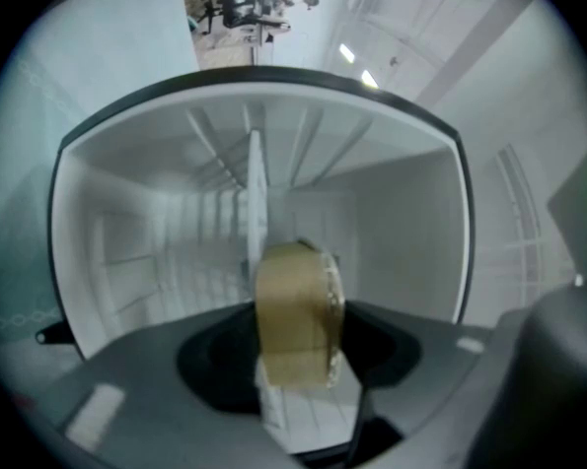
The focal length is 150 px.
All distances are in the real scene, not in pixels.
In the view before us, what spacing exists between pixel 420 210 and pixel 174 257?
38.9cm

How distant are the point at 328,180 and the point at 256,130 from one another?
0.142 m

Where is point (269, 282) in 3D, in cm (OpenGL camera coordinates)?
(-1.4, -2.7, -8.2)

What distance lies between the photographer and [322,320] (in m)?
0.076

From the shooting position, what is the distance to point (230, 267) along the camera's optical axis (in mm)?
257

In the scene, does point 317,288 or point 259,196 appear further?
point 259,196

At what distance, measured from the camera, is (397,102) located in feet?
0.265

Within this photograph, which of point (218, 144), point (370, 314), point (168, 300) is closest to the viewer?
point (370, 314)

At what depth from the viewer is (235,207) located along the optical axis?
0.252 metres

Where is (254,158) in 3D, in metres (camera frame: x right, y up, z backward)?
(-0.031, 0.060, -0.107)

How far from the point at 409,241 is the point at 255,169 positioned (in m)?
0.190

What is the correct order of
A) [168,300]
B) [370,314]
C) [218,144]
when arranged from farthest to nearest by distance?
[168,300]
[218,144]
[370,314]

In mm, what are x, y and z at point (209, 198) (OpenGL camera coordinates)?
(-150, 63, -244)

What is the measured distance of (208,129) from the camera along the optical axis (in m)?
0.092

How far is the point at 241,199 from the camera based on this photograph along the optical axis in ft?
0.828

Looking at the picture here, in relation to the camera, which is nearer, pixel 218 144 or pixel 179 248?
pixel 218 144

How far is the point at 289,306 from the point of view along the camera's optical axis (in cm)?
7.8

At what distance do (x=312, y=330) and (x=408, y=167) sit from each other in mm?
190

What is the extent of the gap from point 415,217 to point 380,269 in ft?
0.335

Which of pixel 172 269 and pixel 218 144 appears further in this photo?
pixel 172 269

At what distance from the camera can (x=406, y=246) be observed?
0.159 metres

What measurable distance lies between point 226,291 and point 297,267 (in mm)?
228

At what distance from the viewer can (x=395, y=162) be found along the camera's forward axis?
0.140 meters
